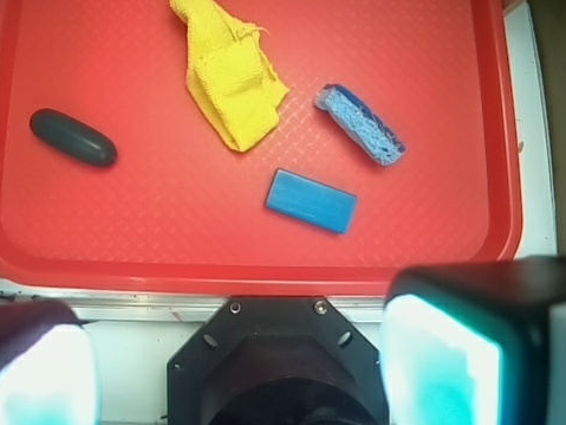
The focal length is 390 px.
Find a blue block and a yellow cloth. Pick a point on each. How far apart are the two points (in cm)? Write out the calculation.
Blue block: at (310, 199), depth: about 28.4 cm
Yellow cloth: at (221, 72), depth: about 27.0 cm
Difference across the image: about 10.9 cm
Depth difference = 28.4 - 27.0 = 1.4 cm
Distance = sqrt(difference across the image^2 + depth difference^2) = sqrt(10.9^2 + 1.4^2) = 11.0 cm
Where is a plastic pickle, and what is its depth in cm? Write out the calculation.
Pixel: (71, 137)
Edges: (32, 117), (116, 159)
Size in pixels = sqrt((116 - 32)^2 + (159 - 117)^2) = 94 px
Physical size: about 7.0 cm
Distance = focal length * physical size / size in pixels = 390 * 7.0 / 94 = 29.0 cm
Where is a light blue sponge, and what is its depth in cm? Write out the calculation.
Pixel: (359, 123)
Edges: (322, 88), (398, 159)
Size in pixels = sqrt((398 - 322)^2 + (159 - 88)^2) = 104 px
Physical size: about 7.7 cm
Distance = focal length * physical size / size in pixels = 390 * 7.7 / 104 = 28.9 cm
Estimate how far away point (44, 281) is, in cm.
27.3
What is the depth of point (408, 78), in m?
0.307
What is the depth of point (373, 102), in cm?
30.5
